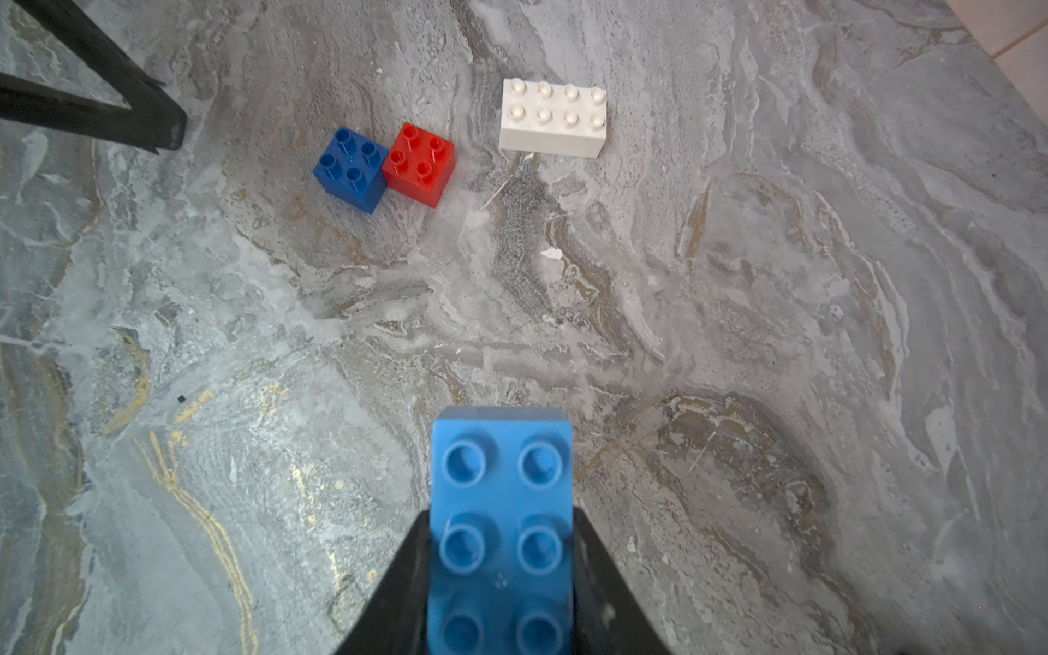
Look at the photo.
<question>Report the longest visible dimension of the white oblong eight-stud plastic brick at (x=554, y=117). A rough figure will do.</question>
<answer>62 millimeters</answer>
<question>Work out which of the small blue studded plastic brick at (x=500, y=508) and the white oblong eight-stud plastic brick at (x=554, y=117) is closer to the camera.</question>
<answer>The small blue studded plastic brick</answer>
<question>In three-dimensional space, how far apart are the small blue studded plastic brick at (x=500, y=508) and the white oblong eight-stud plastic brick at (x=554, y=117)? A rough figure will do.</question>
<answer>208 millimeters</answer>
